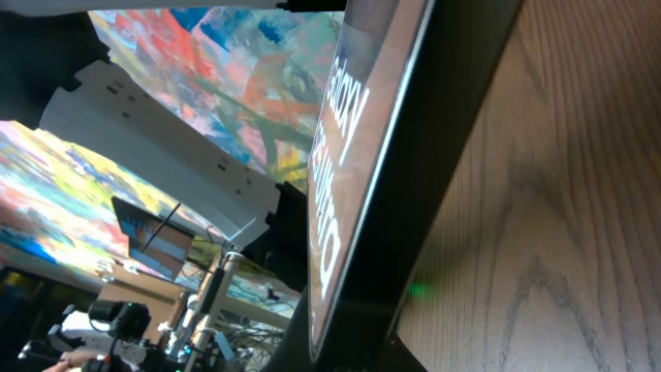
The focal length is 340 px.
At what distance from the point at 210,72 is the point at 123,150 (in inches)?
31.70

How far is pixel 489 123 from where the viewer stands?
1.185 ft

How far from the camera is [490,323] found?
25.6cm

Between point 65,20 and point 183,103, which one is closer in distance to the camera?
point 65,20

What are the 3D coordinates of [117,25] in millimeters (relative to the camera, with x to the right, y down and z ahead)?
(-590, -446, 931)

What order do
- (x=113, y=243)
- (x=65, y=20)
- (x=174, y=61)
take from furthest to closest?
1. (x=113, y=243)
2. (x=174, y=61)
3. (x=65, y=20)

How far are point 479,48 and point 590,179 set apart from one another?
0.267 metres

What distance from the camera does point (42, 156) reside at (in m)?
1.813

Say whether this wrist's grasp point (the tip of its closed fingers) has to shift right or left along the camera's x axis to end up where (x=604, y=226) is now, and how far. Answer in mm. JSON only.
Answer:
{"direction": "right", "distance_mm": 178}

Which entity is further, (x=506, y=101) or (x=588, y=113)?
(x=506, y=101)

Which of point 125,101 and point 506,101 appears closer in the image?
point 125,101

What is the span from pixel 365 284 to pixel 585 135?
0.291 meters

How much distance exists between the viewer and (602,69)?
264 millimetres

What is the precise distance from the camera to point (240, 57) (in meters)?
0.918

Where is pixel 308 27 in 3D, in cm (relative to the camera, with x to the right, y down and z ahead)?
(-4.6, -37.4, 79.6)

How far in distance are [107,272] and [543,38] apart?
4.304 meters

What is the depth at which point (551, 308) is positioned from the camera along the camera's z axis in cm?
22.0

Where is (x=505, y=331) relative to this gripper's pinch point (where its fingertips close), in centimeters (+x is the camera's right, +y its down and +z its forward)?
(13.0, 7.2, 14.8)

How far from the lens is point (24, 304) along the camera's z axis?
406.4 cm

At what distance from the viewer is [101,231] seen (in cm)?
266.2

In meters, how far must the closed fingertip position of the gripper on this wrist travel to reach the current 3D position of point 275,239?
0.239

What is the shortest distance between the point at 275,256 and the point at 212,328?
135.2 centimetres

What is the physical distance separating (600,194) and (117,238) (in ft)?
10.266

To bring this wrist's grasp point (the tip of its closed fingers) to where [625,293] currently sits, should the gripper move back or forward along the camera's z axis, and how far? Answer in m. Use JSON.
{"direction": "forward", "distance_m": 0.093}

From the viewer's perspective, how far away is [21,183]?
223.7cm

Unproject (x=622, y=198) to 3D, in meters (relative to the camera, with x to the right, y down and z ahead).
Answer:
(0.187, 0.009, 0.210)

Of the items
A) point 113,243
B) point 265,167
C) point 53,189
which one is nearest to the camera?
point 265,167
